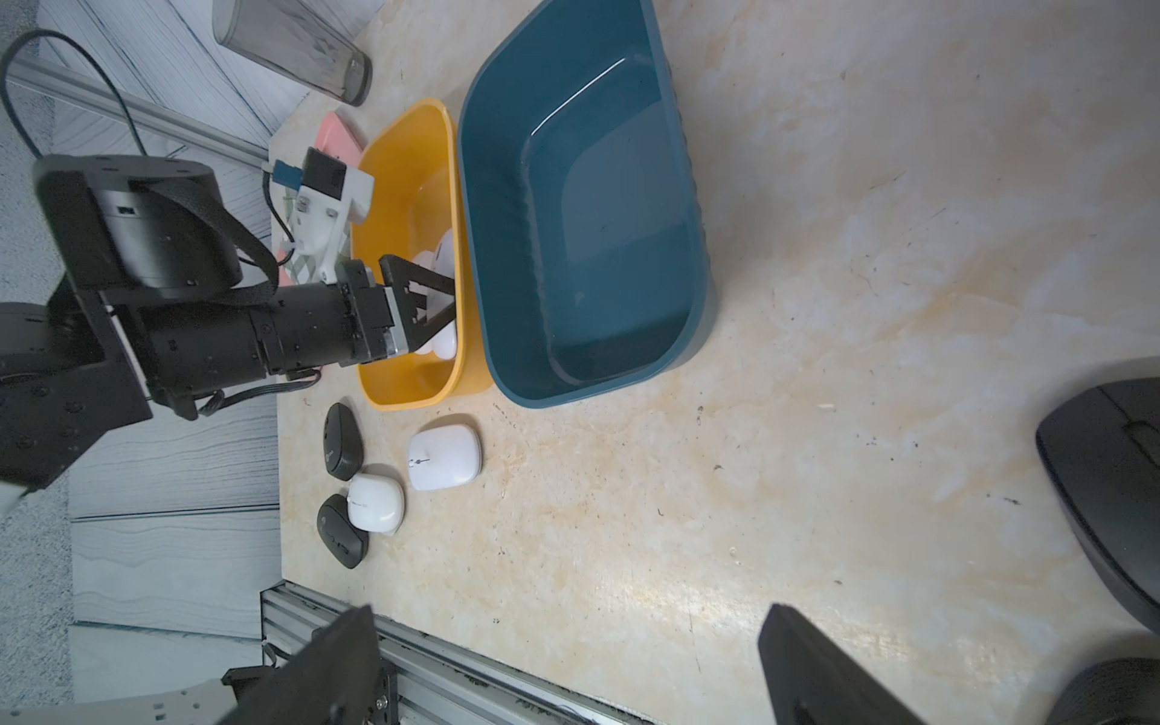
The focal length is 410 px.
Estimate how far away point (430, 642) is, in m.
0.435
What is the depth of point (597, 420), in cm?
31.4
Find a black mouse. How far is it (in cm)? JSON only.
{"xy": [344, 539], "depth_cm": 49.5}
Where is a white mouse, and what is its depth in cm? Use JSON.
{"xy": [376, 492], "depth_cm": 45.9}
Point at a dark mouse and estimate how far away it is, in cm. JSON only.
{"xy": [340, 431], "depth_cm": 50.0}
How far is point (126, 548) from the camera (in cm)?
58.5
